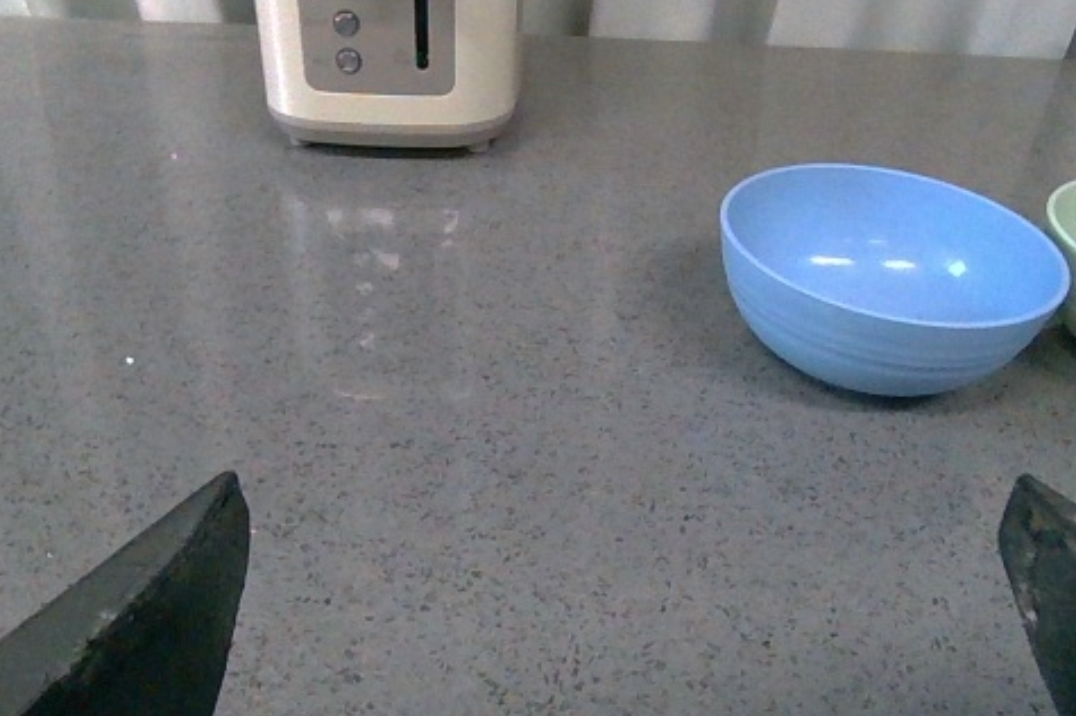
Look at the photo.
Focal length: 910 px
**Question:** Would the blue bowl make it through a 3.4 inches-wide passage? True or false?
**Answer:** false

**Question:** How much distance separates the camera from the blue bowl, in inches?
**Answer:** about 16.1 inches

